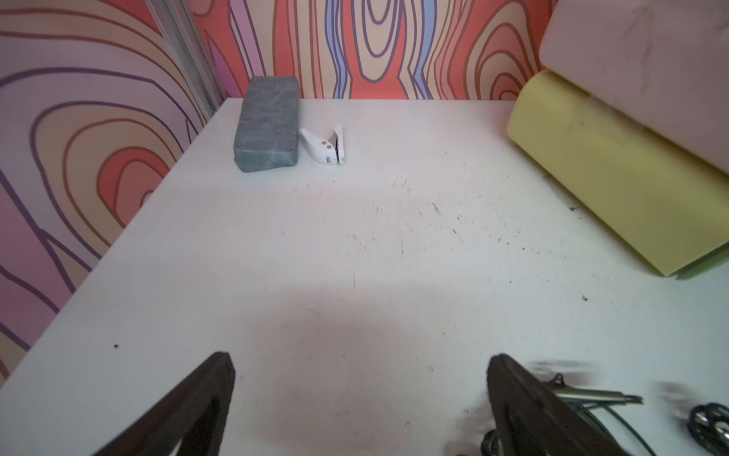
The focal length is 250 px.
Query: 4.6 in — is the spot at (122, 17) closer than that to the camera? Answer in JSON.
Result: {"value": false}
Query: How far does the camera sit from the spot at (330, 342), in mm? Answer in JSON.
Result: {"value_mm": 182}
